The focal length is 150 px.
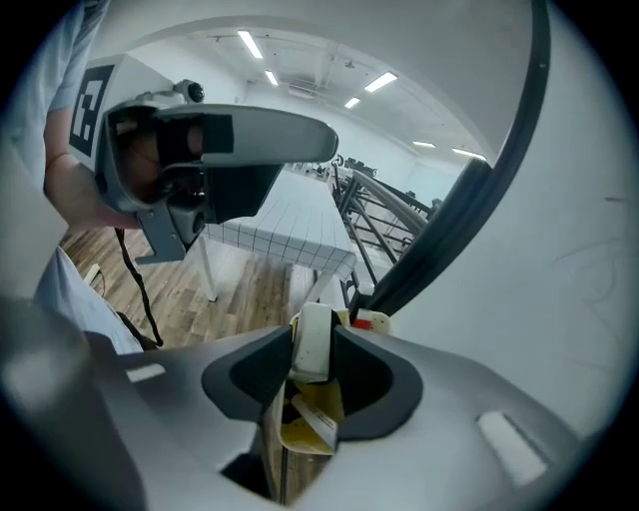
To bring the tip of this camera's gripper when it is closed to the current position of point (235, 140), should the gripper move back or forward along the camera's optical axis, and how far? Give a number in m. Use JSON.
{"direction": "back", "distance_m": 0.045}

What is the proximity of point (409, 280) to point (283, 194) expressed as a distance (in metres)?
1.009

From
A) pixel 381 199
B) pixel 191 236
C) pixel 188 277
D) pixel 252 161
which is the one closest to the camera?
pixel 252 161

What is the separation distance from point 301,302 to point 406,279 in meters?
1.210

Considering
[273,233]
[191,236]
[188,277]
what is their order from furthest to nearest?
[188,277] > [273,233] > [191,236]

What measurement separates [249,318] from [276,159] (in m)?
1.171

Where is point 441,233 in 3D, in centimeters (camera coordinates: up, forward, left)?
(1.5, 10.3, -10.5)

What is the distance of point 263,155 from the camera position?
0.071 meters

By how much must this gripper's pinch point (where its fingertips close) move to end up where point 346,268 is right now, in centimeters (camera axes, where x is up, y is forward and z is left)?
(-3.6, 63.8, -16.1)

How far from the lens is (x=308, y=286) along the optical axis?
1410mm

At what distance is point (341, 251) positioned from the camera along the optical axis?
2.264ft

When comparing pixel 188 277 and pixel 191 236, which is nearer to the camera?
pixel 191 236

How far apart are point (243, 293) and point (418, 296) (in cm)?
125.8

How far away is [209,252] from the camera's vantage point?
51.01 inches

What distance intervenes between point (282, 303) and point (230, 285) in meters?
0.461

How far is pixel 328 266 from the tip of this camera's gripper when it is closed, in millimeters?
632

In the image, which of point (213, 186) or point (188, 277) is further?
point (188, 277)

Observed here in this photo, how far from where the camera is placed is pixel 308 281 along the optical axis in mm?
1457

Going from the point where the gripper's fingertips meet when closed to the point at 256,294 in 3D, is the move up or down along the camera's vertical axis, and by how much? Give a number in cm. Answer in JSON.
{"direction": "down", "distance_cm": 30.8}

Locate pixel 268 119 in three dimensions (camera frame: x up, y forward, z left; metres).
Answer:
(0.069, 0.061, 0.025)

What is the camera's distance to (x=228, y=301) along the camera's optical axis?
1.026 metres

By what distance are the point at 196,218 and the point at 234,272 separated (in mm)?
1339

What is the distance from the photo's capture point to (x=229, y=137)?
0.059 m

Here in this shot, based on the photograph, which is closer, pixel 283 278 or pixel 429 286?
pixel 429 286

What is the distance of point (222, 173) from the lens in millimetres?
91

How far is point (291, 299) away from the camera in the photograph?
48.82 inches

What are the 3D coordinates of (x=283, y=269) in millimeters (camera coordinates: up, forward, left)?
(-186, 1470, 334)
